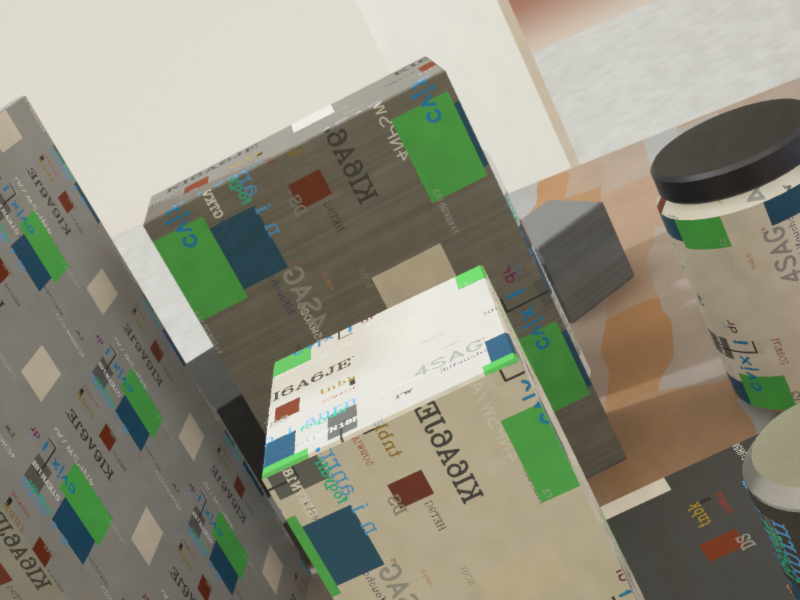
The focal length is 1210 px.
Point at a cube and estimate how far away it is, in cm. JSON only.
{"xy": [578, 253], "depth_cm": 79.5}
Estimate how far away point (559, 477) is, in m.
0.298
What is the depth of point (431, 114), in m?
0.557
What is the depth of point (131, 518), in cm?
50.9
